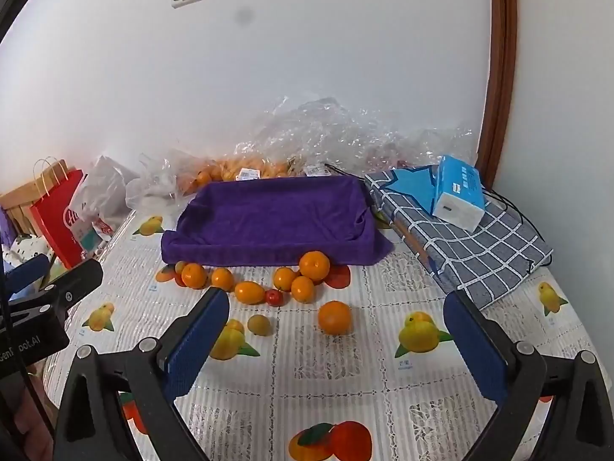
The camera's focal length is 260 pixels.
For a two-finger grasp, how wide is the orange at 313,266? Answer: 1.7 inches
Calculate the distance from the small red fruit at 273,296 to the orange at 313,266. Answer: 2.7 inches
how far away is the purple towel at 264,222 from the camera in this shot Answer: 18.7 inches
